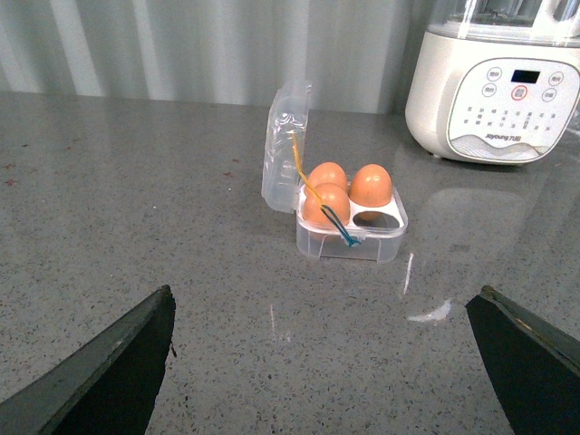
Query: How big is the sideways gap from the hand to the box located at (352,235), and which way?
Options: left by 4.6 centimetres | right by 4.6 centimetres
Result: right by 4.6 centimetres
Query: How far must you still advance to be level with the box located at (352,235)?
Options: 10.0 centimetres | 33.9 centimetres | 18.4 centimetres
Result: 18.4 centimetres
